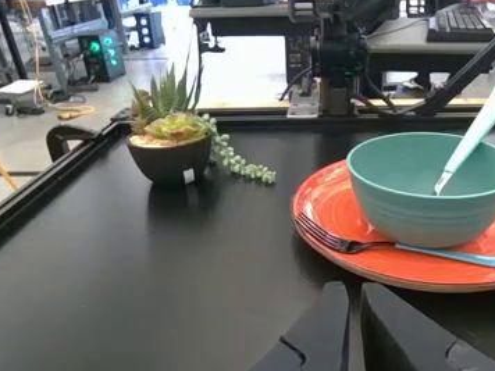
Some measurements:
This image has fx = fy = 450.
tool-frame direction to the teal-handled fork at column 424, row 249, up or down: down
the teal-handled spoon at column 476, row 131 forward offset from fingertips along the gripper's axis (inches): 14.0
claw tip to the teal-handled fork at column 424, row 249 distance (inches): 12.1
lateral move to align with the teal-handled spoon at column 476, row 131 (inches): right: 5.8
